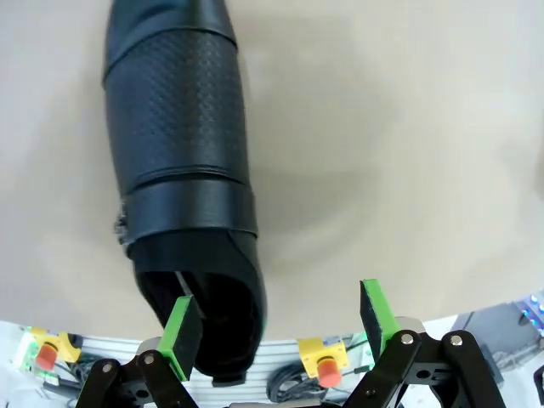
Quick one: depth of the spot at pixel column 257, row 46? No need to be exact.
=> Around 18 centimeters.
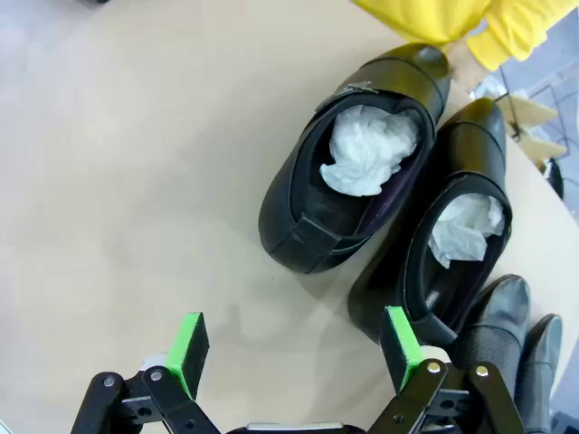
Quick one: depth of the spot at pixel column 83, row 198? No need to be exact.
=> Around 24 centimeters.
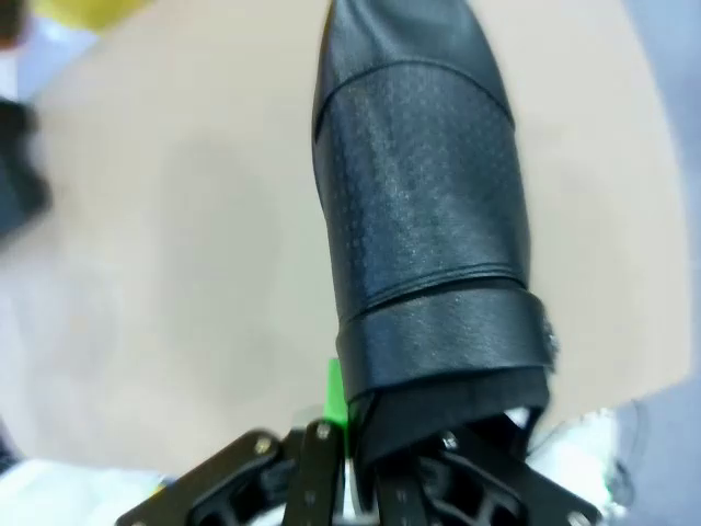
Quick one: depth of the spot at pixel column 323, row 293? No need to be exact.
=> Around 38 centimeters.
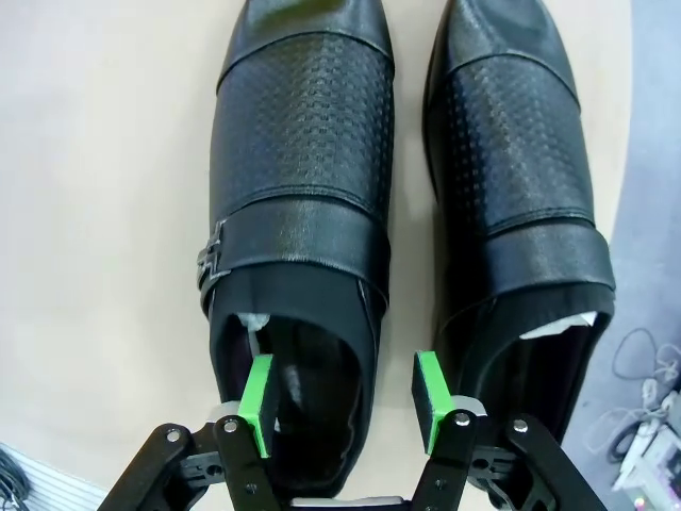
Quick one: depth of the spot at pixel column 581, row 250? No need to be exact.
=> Around 12 centimeters.
